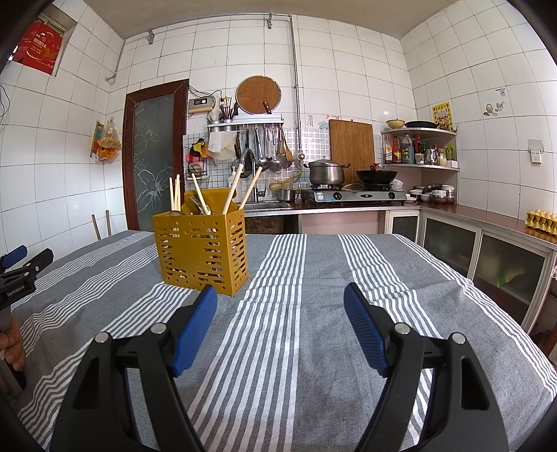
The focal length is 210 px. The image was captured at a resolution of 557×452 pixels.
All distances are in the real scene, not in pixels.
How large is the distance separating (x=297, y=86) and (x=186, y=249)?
1730mm

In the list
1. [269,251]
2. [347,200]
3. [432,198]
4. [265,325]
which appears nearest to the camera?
[265,325]

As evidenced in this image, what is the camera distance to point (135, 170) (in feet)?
5.002

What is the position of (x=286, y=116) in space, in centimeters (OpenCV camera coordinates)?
(6.2, -91.4, 157.5)

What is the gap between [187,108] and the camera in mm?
1451

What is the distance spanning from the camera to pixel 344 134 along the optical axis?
5.408 ft

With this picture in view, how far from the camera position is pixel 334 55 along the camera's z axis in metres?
1.486

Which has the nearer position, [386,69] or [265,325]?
[265,325]

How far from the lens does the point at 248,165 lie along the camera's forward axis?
1.542 metres

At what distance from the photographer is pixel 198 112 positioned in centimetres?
146.4

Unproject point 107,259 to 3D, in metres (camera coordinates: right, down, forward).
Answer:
(-0.459, 0.083, 0.432)

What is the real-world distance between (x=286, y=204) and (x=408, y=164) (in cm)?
116.0

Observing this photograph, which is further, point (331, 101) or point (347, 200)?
point (331, 101)

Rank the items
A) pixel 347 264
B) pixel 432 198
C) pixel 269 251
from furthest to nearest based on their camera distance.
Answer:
pixel 432 198 → pixel 269 251 → pixel 347 264

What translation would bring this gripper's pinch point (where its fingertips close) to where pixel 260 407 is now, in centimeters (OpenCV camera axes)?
(-1.6, 11.1, 0.1)

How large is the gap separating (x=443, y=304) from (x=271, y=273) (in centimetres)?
30.2

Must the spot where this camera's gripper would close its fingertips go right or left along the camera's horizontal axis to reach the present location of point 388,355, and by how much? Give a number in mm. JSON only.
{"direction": "right", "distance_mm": 38}

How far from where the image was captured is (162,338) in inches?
2.49

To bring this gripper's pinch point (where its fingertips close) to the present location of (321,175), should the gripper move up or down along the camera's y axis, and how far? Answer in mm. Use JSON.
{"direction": "up", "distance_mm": 383}

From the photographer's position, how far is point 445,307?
8.52 inches

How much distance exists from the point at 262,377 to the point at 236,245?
0.211 m

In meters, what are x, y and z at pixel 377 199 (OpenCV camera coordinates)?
(0.645, -0.192, 1.287)

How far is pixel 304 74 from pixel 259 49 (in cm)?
48.0

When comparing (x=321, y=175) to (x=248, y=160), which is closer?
(x=321, y=175)

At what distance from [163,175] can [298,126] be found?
1185 millimetres

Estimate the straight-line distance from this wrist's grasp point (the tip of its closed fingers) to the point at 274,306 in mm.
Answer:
174

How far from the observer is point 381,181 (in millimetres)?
1368
